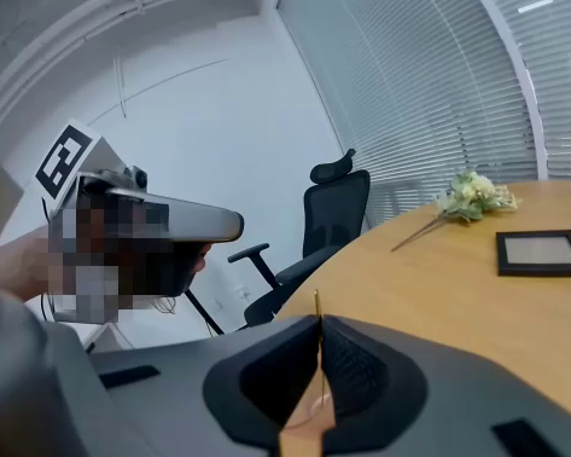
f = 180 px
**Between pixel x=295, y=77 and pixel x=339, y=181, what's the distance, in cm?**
97.5 cm.

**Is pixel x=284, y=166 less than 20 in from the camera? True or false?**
False.

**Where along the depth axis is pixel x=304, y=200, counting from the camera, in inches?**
47.5 in.

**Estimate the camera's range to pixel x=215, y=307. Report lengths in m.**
1.367 m.

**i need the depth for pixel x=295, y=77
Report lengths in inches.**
46.6 in.

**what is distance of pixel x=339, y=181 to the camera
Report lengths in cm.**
94.4 cm.

